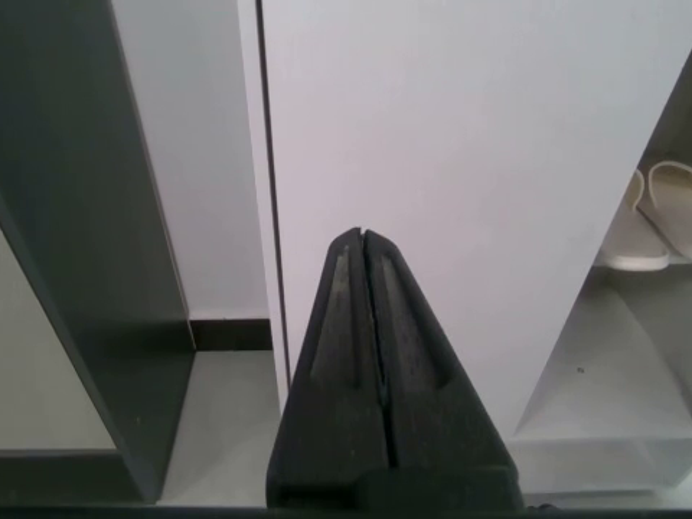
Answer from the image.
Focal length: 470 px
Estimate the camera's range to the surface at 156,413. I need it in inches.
Its depth is about 23.6 inches.
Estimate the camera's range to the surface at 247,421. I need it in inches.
Its depth is about 27.5 inches.
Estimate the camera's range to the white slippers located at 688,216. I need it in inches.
Its depth is about 19.2 inches.
